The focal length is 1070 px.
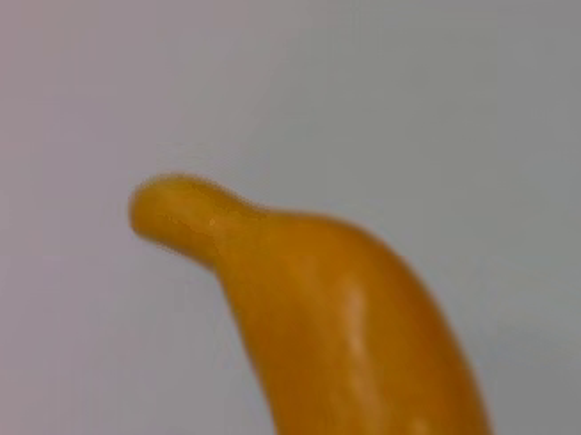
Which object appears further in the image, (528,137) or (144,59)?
(144,59)

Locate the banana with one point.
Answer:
(366, 403)

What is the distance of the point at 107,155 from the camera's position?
47.7cm

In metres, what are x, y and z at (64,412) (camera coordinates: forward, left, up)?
(0.373, 0.075, -0.066)

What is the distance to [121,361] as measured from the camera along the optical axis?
1.255ft

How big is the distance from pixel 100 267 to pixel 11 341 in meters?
0.04

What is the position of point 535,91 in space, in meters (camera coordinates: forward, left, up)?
(0.430, -0.099, 0.051)

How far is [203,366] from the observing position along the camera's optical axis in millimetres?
370

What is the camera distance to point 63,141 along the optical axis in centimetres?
49.5

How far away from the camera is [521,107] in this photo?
425mm

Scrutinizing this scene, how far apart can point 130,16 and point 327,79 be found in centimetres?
13.6

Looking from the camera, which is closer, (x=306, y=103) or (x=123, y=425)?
(x=123, y=425)

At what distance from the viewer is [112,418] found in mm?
365

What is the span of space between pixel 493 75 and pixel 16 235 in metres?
0.21

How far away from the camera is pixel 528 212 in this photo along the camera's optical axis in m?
0.38

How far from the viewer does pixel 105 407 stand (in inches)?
14.52

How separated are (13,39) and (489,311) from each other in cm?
32.9

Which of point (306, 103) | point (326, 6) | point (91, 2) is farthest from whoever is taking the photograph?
point (91, 2)
